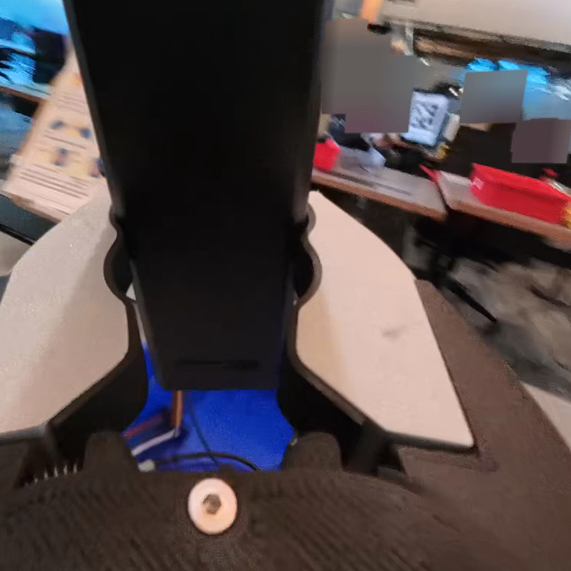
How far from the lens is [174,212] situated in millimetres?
97

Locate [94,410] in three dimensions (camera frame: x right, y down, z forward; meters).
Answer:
(-0.032, 0.020, 0.067)

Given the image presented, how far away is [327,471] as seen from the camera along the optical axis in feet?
0.199

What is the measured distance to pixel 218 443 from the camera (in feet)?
1.388

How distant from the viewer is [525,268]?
394.4 centimetres

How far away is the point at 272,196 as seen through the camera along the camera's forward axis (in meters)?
0.098

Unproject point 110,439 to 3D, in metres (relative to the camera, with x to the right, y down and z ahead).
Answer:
(-0.026, 0.022, 0.061)

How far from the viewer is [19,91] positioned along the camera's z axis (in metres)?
1.901

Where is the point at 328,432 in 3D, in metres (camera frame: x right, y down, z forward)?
(0.006, 0.024, 0.077)

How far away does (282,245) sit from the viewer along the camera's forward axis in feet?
0.360

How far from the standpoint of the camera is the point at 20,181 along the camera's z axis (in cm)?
51.8

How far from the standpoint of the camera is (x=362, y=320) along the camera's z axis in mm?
87
